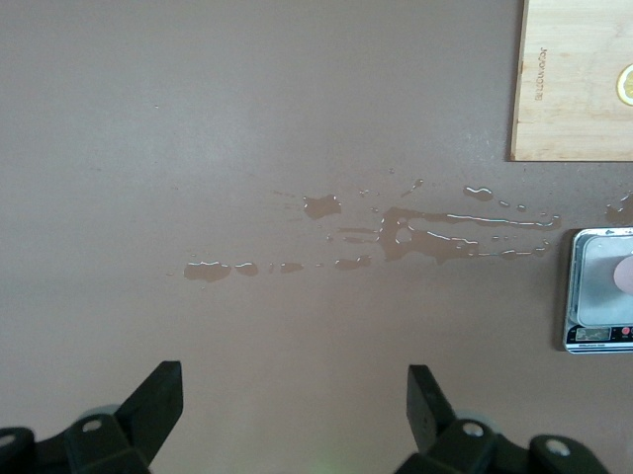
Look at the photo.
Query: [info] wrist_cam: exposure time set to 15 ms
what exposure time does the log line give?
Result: 15 ms
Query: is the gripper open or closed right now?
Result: it's open
Query: What's the distance to the puddles at column 423, row 242 from the camera position?
Result: The range from the camera to the puddles at column 423, row 242 is 23.5 in.
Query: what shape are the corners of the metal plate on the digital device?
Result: they're rounded.
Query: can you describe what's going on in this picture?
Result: a gripper with two black fingers is over a plain greyish surface with clear liquid spilled across the middle. on the right there's a wooden board with part of a lemon slice showing, and below it a digital scale with a pale, round-edged object on it. both the board and the scale are cut off by the edge of the photo.
Query: Out of pixel column 455, row 44 and pixel column 254, row 367, which is closer in?
Result: Checking pixel column 455, row 44 against pixel column 254, row 367, the one with less depth is pixel column 455, row 44.
